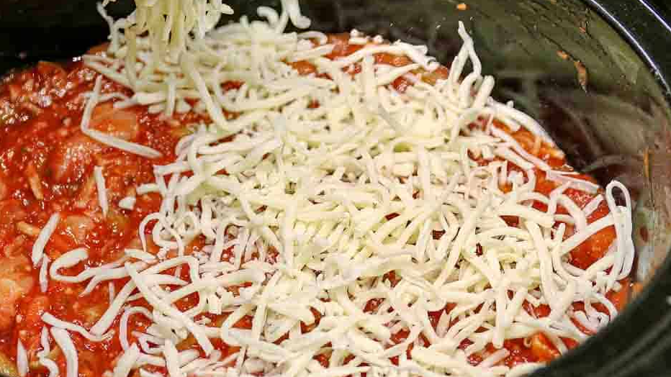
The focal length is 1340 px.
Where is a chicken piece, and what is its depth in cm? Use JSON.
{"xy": [87, 147], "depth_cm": 50.2}
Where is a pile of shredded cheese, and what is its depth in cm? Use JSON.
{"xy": [330, 234], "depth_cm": 45.5}
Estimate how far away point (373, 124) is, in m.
0.503
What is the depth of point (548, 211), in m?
0.477
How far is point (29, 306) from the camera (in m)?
0.452
